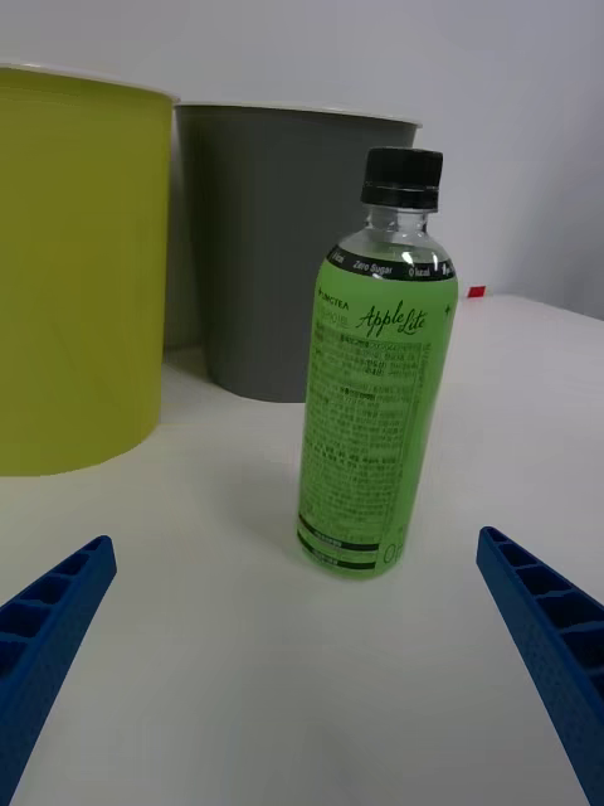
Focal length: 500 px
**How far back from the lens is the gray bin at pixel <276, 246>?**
about 37.5 cm

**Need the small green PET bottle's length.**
about 20.1 cm

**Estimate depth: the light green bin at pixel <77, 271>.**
about 27.6 cm

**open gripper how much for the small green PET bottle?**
about 6.0 cm

